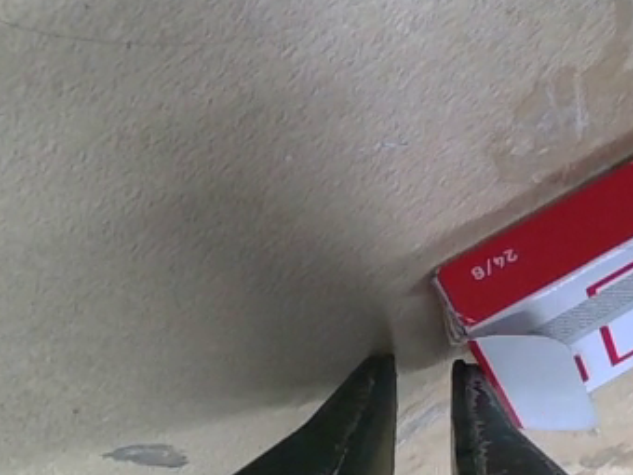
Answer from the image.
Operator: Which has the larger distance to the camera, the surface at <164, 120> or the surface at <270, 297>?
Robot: The surface at <270, 297>.
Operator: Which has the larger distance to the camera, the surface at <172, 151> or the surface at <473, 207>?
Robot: The surface at <473, 207>.
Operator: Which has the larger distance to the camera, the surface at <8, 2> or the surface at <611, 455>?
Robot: The surface at <611, 455>.
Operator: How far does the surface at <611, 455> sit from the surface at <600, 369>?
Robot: 7.4 centimetres.
